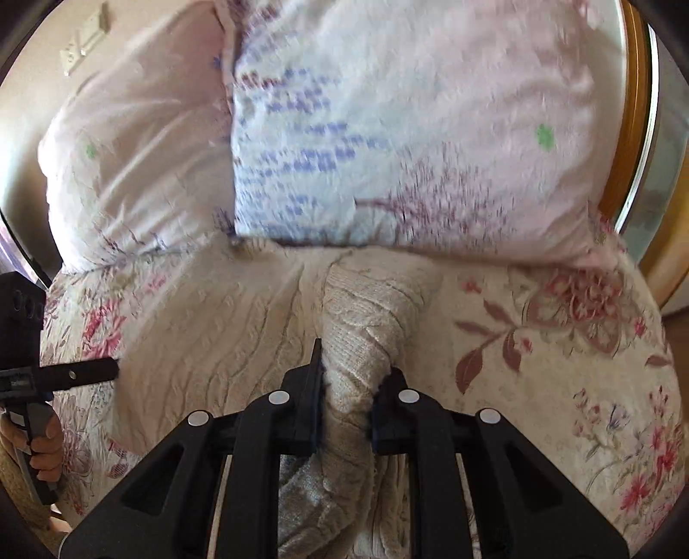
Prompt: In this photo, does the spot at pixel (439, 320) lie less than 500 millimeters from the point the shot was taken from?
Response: yep

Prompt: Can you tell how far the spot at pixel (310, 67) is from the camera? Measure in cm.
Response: ~18.1 centimeters

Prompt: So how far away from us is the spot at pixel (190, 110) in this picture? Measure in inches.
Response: ~8.6 inches

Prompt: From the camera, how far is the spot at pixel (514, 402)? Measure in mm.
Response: ~141 millimeters

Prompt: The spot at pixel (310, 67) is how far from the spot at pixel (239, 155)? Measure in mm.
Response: ~114 millimeters

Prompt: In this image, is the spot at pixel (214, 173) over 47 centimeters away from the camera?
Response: nope

